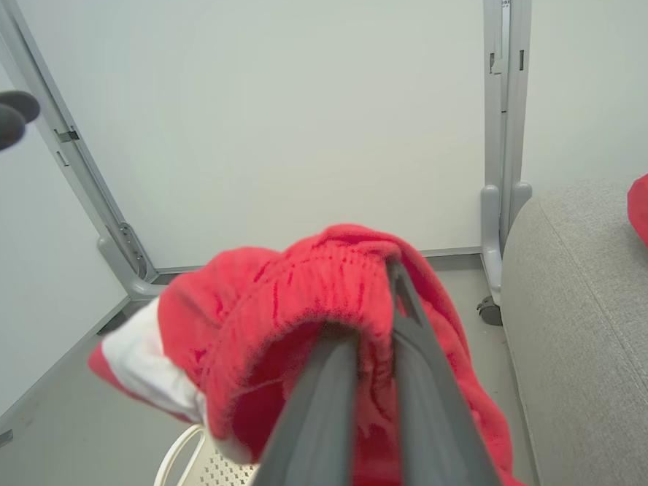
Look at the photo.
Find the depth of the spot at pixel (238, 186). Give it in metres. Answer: Around 0.918 m.
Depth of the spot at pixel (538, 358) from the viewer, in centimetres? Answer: The spot at pixel (538, 358) sits about 36.6 cm away.
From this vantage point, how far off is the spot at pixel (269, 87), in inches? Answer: 30.5 in.
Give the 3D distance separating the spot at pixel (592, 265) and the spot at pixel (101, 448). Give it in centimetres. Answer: About 87.4 cm apart.
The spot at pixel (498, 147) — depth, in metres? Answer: Close to 0.725 m.
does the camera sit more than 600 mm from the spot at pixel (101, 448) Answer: Yes
